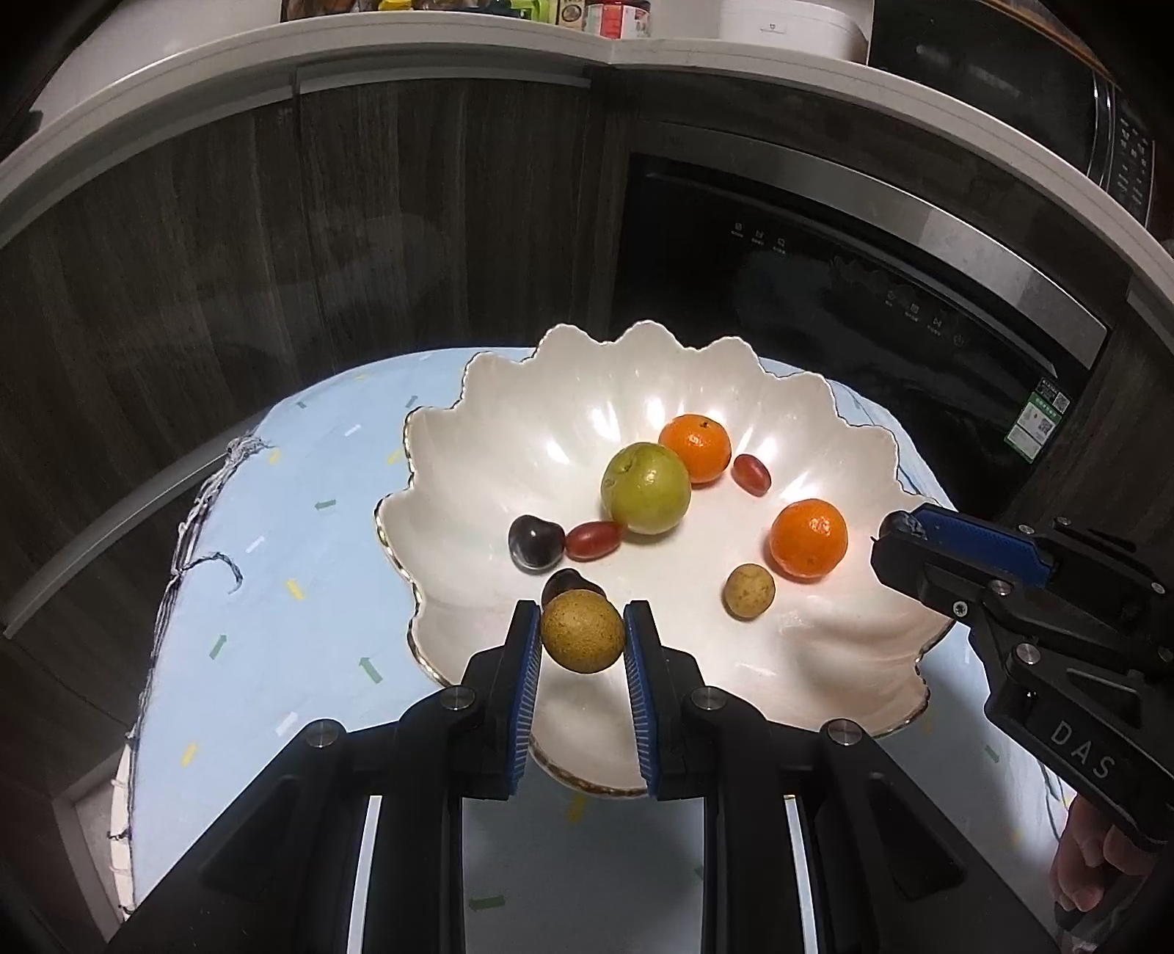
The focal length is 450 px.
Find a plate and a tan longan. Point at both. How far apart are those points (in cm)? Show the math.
Plate: pixel (469, 412), depth: about 24.2 cm
Tan longan: pixel (583, 633), depth: about 10.8 cm
Difference across the image: about 10.2 cm
Depth difference = 24.2 - 10.8 = 13.4 cm
Distance = sqrt(difference across the image^2 + depth difference^2) = sqrt(10.2^2 + 13.4^2) = 16.8 cm
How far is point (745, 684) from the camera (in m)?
0.190
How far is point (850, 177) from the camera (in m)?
0.294
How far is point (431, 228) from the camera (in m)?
0.403
